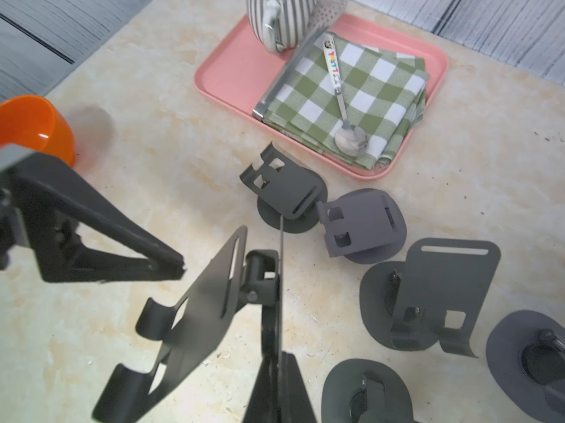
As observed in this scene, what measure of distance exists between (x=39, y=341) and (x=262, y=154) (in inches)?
12.77

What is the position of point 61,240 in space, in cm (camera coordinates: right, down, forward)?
(-11.7, 1.5, 12.4)

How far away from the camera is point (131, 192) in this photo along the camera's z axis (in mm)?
316

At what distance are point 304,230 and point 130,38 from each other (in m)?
0.44

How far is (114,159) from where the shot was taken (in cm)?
33.8

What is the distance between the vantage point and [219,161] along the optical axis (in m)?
0.32

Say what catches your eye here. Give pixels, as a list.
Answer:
- plate (203, 314)

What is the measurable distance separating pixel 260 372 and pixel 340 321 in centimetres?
18.3

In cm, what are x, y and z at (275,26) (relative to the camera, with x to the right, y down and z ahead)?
(-0.9, -21.6, 31.0)

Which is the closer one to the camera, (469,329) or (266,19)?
(469,329)

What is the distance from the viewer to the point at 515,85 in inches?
12.64

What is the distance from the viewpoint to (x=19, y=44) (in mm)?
402

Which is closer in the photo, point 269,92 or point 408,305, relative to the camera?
point 408,305

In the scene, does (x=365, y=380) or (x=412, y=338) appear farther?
(x=365, y=380)

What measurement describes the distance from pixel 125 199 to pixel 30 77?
33.1cm

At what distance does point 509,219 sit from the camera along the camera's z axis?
0.859ft

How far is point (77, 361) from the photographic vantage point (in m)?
0.25

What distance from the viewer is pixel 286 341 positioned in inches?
9.40
